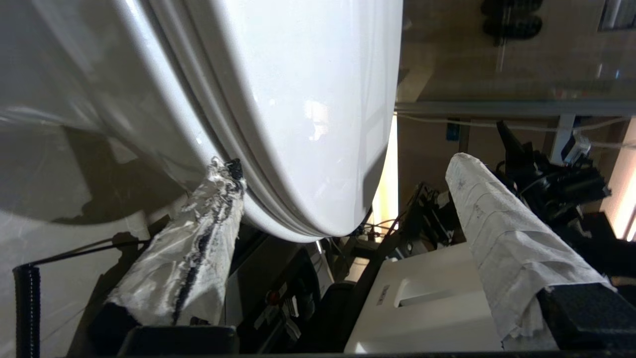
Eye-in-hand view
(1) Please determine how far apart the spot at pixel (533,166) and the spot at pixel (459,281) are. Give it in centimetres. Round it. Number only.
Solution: 31
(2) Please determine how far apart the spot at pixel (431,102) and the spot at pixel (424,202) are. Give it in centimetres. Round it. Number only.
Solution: 74
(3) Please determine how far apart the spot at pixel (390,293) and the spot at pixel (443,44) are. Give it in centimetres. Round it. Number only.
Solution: 139
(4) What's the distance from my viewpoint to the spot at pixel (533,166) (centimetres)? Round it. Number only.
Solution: 57
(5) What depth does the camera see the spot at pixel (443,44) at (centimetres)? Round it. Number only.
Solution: 150
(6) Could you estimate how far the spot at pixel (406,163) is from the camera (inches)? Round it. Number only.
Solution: 55
